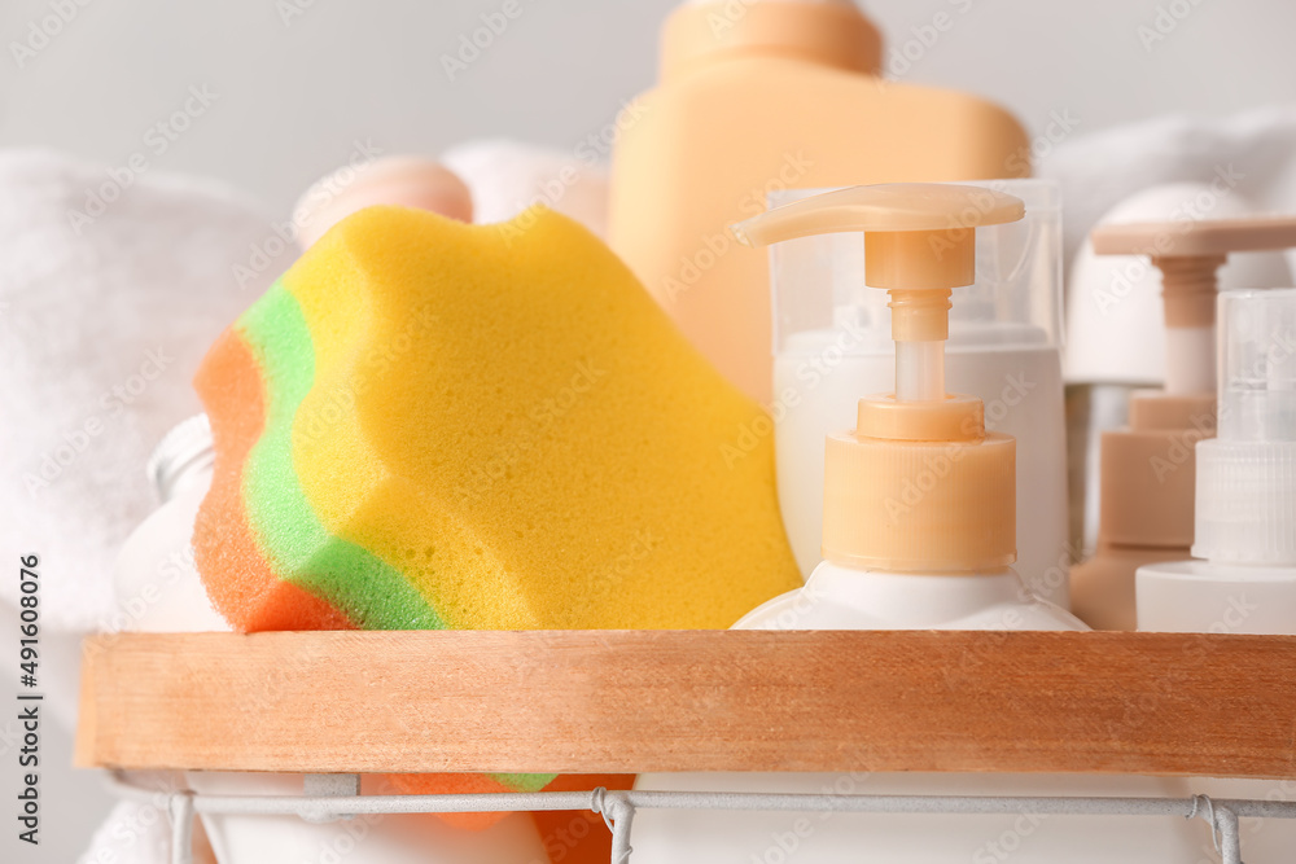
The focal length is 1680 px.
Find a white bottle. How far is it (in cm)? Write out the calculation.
Location: (984, 367)
Edges: (774, 320), (1062, 406)
Size in pixels = √((1062 − 774)² + (406 − 320)²) = 301 px
Real size ≈ 5.9 cm
Depth = focal length × real size / size in pixels = 1680 × 5.9 / 301 = 32.9 cm
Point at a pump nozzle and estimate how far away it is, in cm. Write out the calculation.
Location: (916, 429)
Edges: (893, 184), (932, 569)
Size in pixels = √((932 − 893)² + (569 − 184)²) = 387 px
Real size ≈ 6.3 cm
Depth = focal length × real size / size in pixels = 1680 × 6.3 / 387 = 27.3 cm
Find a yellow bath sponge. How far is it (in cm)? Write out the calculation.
Location: (528, 429)
Edges: (290, 270), (769, 596)
Size in pixels = √((769 − 290)² + (596 − 270)²) = 579 px
Real size ≈ 10.5 cm
Depth = focal length × real size / size in pixels = 1680 × 10.5 / 579 = 30.5 cm
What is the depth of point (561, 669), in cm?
25.5
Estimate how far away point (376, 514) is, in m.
0.275
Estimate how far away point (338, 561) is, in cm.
27.4
